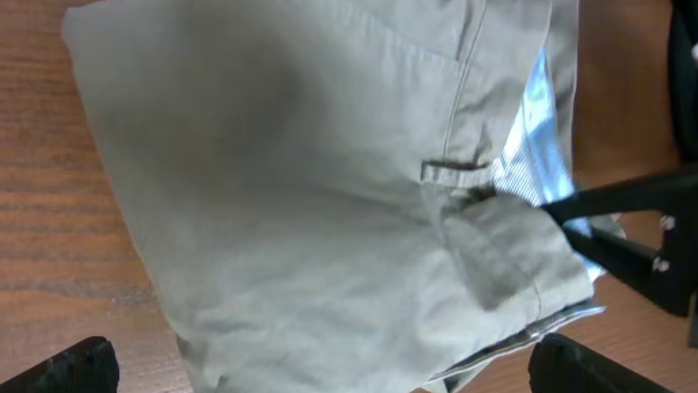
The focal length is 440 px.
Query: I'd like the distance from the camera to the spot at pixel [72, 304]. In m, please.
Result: 0.210 meters.
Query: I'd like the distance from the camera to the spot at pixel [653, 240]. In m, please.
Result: 0.372 meters.
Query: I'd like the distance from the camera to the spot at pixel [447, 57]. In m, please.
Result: 0.269 meters.
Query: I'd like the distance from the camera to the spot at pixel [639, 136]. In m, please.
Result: 0.385 meters.
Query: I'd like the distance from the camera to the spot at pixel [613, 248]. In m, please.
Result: 0.235 meters.
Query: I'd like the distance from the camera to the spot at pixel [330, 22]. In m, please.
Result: 0.253 meters.
